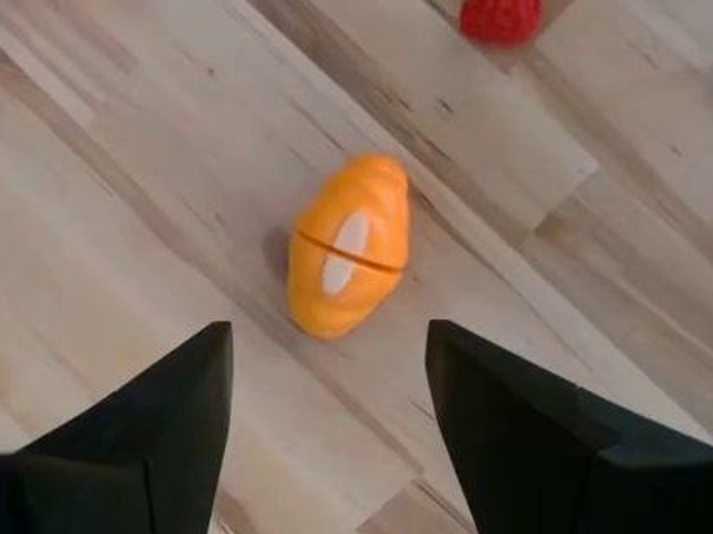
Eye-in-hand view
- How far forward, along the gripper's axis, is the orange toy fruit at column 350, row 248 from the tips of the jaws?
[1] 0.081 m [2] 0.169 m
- [1] 0.081 m
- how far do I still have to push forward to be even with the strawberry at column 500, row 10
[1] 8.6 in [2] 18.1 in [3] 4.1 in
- [3] 4.1 in
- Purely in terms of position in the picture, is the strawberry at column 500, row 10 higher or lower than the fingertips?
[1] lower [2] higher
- [2] higher
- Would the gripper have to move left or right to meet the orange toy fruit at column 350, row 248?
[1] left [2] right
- [2] right
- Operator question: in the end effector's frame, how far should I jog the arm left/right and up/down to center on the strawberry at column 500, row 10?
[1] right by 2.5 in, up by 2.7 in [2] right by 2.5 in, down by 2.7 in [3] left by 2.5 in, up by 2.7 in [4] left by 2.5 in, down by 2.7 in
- [1] right by 2.5 in, up by 2.7 in
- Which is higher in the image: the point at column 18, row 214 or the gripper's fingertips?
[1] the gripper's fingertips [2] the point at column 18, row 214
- [2] the point at column 18, row 214
